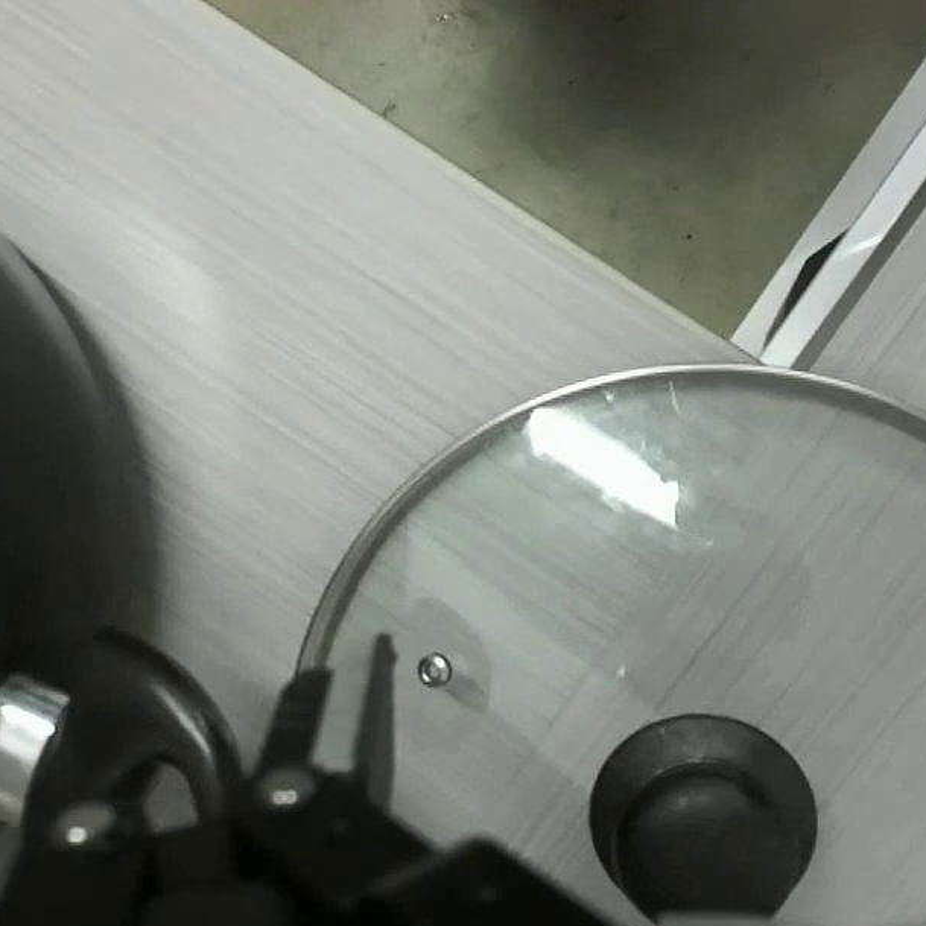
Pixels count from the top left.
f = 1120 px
If the picture were mirrored top-to-bottom, would the knob then sit nearer the top edge than the lid?
=> yes
If y counts upward from the bottom of the image, does min(y of the lid, y of the knob) equal the y of the lid?
=> no
